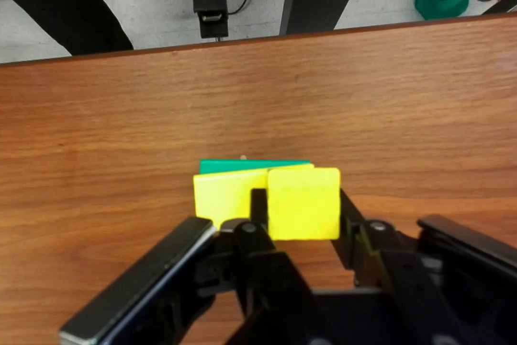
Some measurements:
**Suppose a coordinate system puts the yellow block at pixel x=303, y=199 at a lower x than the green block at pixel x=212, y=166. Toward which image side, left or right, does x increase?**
left

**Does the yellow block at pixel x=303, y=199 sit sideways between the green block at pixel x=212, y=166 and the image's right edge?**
yes

